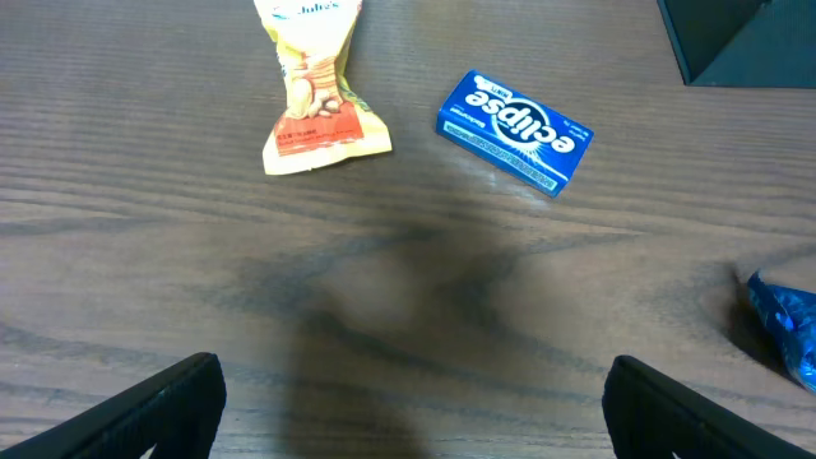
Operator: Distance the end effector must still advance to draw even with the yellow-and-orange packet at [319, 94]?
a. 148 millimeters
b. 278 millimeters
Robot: a
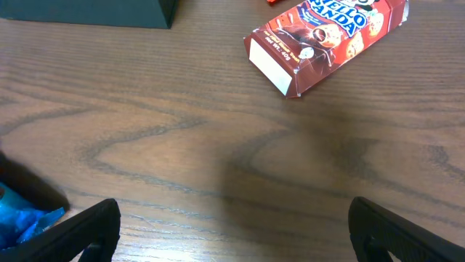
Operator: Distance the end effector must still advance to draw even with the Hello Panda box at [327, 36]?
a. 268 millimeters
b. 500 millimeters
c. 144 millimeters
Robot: c
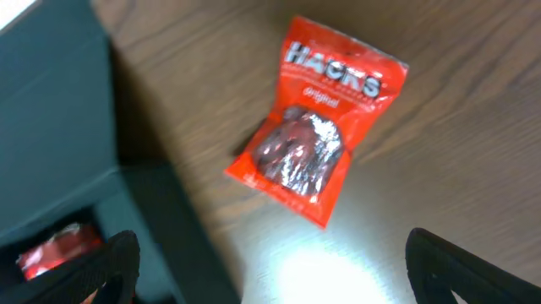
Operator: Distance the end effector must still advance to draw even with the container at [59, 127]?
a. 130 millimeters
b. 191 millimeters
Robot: b
